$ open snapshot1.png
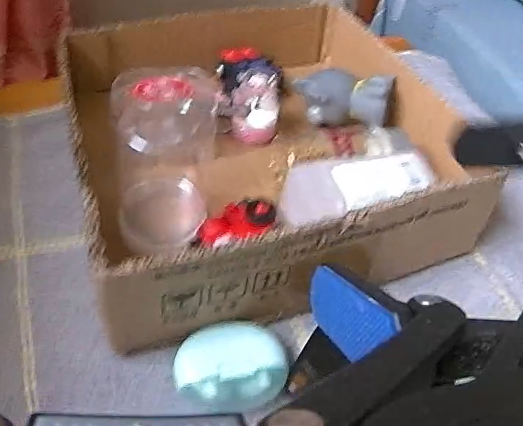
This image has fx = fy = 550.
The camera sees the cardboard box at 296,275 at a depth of 0.288 m.
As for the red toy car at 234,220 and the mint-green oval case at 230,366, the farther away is the red toy car.
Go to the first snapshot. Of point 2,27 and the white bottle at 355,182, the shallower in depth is the white bottle at 355,182.
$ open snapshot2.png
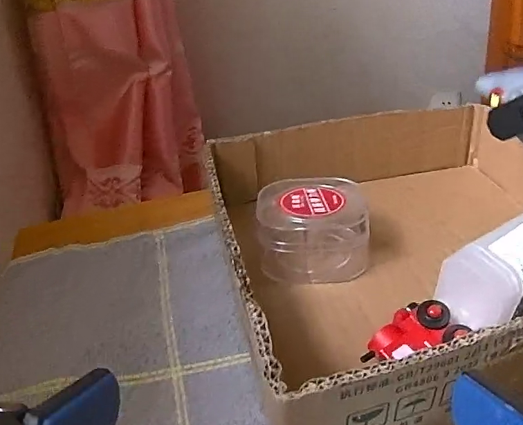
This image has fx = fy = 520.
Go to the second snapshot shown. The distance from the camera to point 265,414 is 0.260 m.
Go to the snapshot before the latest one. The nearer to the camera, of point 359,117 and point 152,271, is point 152,271.
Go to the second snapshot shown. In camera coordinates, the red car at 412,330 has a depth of 0.255 m.
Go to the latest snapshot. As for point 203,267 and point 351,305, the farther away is point 203,267.
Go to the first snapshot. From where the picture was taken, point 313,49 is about 0.493 m away.
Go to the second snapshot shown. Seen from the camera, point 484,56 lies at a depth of 1.149 m.
